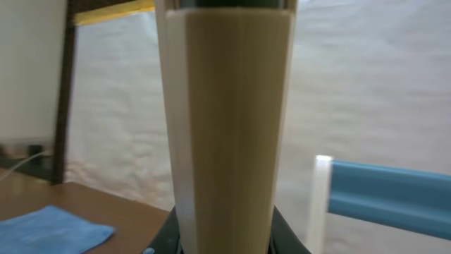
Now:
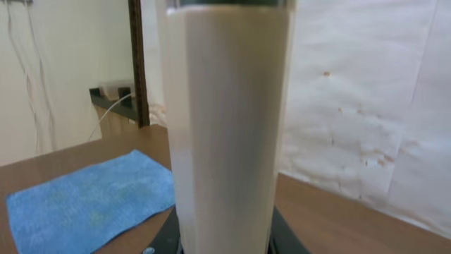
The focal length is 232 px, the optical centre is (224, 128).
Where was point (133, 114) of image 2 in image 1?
[44, 172]
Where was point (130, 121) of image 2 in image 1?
[38, 180]
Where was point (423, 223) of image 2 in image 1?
hidden
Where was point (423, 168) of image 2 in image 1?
[276, 200]
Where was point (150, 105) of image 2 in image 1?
[68, 163]
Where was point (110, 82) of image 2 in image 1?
[20, 139]
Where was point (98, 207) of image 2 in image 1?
out of view
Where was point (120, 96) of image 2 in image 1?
[31, 154]
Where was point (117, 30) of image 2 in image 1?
[36, 88]
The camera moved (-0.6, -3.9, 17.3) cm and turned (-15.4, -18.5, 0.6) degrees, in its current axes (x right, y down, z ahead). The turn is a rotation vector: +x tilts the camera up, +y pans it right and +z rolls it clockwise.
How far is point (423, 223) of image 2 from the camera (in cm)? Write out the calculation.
Same point in image 1: hidden, so can't triangulate
Estimated depth ≈ 40.0 cm
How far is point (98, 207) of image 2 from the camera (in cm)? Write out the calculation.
Same point in image 1: out of view, so can't triangulate
Estimated depth ≈ 46.5 cm
